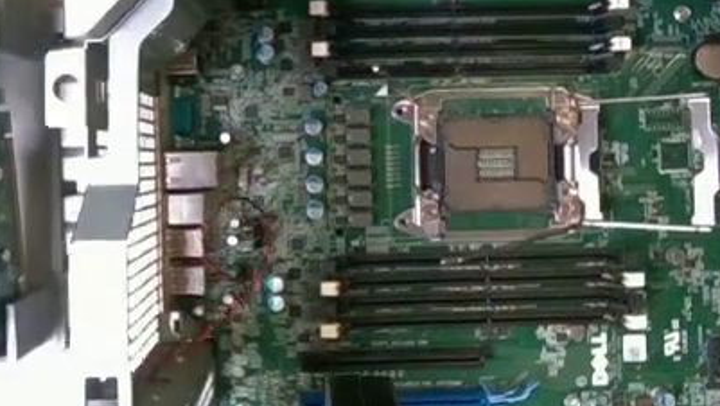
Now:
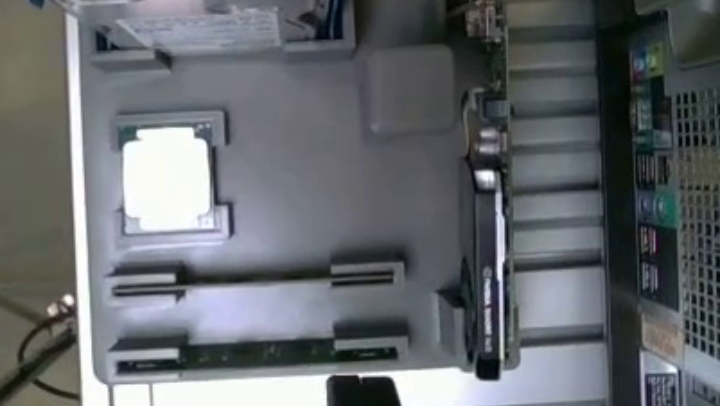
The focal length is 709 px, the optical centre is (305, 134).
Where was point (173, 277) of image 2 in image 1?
out of view
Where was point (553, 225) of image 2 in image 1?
hidden
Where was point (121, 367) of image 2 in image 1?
out of view
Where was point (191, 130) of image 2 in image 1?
out of view
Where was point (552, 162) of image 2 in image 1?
hidden
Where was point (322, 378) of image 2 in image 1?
out of view
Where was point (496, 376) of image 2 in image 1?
out of view
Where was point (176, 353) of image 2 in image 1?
out of view
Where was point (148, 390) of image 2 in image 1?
out of view
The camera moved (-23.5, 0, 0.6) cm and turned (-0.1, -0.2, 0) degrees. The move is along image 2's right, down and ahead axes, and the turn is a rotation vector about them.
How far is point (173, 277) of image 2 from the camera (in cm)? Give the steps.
In image 1: out of view, so can't triangulate
Depth ≈ 33.9 cm
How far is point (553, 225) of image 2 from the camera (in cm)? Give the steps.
In image 1: hidden, so can't triangulate
Depth ≈ 37.2 cm
